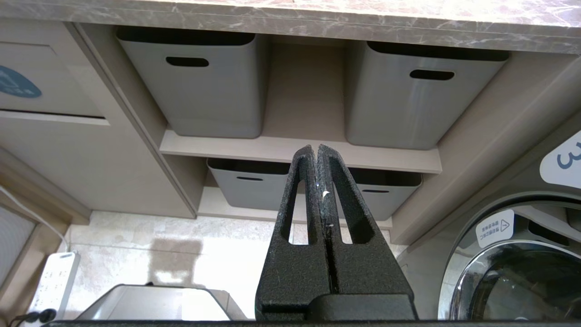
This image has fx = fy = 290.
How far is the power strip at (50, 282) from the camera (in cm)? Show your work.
Actual size ≈ 10.8 cm
Edge pixels: (39, 279), (71, 288)
Apparent size = sqrt((71 - 39)^2 + (288 - 279)^2) = 33 px
Distance = focal length * actual size / apparent size = 290 * 10.8 / 33 = 94.9 cm
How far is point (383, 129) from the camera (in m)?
0.683
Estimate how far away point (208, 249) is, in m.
1.065
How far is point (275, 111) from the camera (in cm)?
82.6
